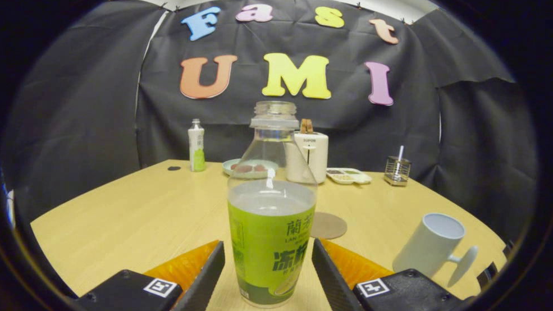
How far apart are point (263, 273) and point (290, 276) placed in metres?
0.024

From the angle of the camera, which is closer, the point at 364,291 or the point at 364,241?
the point at 364,291

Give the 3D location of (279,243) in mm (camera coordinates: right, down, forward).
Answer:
(2, 62, 99)

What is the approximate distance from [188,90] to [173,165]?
43.3 cm

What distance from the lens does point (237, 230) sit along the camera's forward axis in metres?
0.105

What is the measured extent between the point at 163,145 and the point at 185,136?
141mm

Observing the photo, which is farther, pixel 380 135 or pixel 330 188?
pixel 380 135

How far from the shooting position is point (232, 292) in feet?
0.435

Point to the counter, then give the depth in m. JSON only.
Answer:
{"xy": [132, 219], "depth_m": 0.238}

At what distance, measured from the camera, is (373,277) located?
7.1cm

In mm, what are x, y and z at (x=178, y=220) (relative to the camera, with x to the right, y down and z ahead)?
(-175, 130, 267)

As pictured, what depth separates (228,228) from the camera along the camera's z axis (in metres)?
0.266

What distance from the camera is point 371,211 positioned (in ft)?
1.095

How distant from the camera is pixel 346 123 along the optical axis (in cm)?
80.9

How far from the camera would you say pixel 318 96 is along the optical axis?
0.805 meters

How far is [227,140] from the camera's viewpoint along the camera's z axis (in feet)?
2.662

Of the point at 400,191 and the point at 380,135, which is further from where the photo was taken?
the point at 380,135

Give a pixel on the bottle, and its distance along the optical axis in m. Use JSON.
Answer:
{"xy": [270, 213], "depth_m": 0.097}

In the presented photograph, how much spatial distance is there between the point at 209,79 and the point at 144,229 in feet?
2.661
